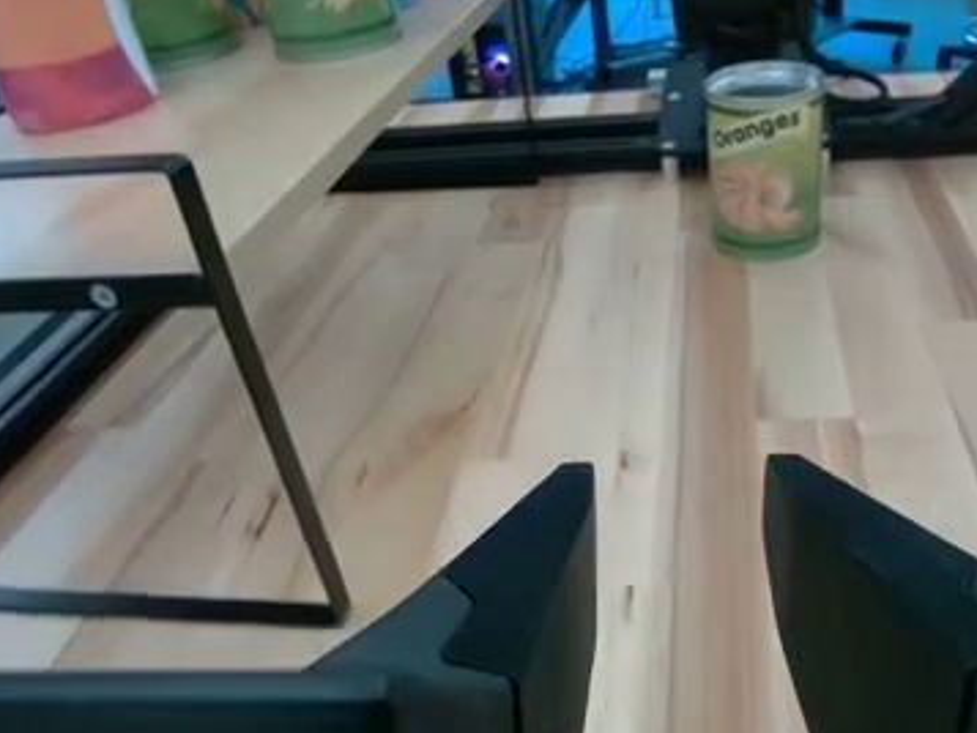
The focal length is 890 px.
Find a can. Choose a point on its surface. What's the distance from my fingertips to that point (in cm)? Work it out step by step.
Where the fingertips would meet: pixel (676, 497), depth ≈ 11.0 cm
Can: pixel (764, 97), depth ≈ 48.7 cm
Forward = object depth - fingertip depth = 48.7 - 11.0 = 37.7 cm
Right of the fingertips ≈ 8.4 cm
Down from the fingertips ≈ -15.4 cm
Total distance = sqrt(forward^2 + right^2 + down^2) = sqrt(37.7^2 + 8.4^2 + (-15.4)^2) = 41.6 cm
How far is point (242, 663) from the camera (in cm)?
31.9
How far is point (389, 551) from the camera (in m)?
0.358
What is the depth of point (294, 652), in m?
0.321
